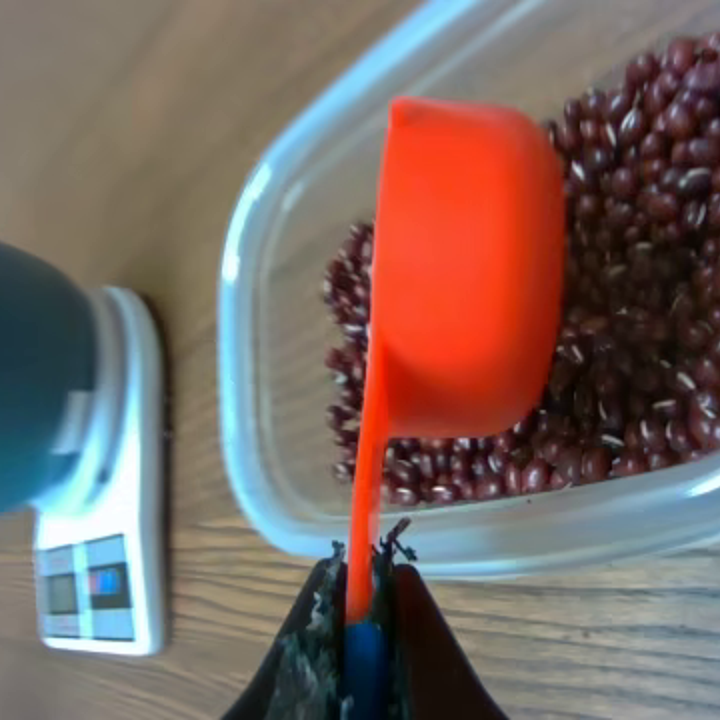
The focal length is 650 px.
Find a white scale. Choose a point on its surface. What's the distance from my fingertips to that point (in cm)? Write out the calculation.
Where the fingertips would meet: at (381, 595), depth: about 9.5 cm
White scale: at (101, 533), depth: about 36.2 cm
Ahead = object depth - fingertip depth = 36.2 - 9.5 = 26.7 cm
Right of the fingertips: about -15.8 cm
Down from the fingertips: about 6.4 cm
Total distance = sqrt(ahead^2 + right^2 + down^2) = sqrt(26.7^2 + (-15.8)^2 + 6.4^2) = 31.7 cm
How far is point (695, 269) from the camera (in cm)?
13.6
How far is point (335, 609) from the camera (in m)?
0.076
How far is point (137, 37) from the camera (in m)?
0.503
